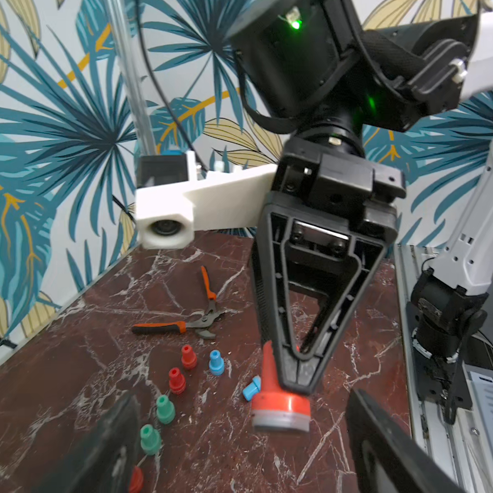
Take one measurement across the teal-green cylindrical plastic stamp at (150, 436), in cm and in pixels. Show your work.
Actual size ≈ 4.1 cm
Endpoints: (149, 424), (152, 455)
Apparent size = √((152 − 149)² + (455 − 424)²) = 31 px
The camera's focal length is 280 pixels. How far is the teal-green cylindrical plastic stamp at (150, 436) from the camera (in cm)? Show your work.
Depth = focal length × actual size ÷ apparent size = 280 × 4.1 ÷ 31 = 37.0 cm
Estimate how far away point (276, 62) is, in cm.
16.6
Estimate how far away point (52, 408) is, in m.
0.459
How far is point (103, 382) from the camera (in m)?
0.489
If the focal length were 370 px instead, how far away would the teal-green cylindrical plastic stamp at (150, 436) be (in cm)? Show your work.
Depth = focal length × actual size ÷ apparent size = 370 × 4.1 ÷ 31 = 48.9 cm
